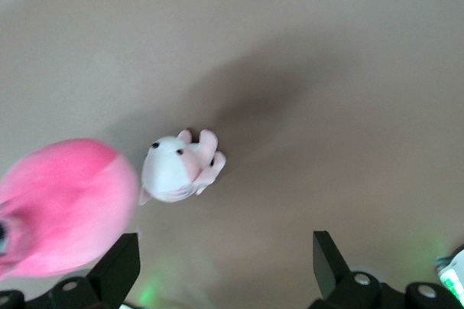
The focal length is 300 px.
Question: If a finger tracing straight across the picture must touch the pink toy at <53, 204> before the small pale-pink-and-white plush at <176, 166>, does it start from the left or right?
A) left
B) right
Answer: A)

Question: If the arms must not cross, with one working from the image's left and the other from its right, which object goes to the right arm, the pink toy at <53, 204> or the small pale-pink-and-white plush at <176, 166>?
A) the pink toy
B) the small pale-pink-and-white plush
Answer: B)

Question: Would a stick that only spans the distance from the camera to the pink toy at <53, 204> be long enough to touch the small pale-pink-and-white plush at <176, 166> from the camera?
A) no
B) yes
Answer: A)

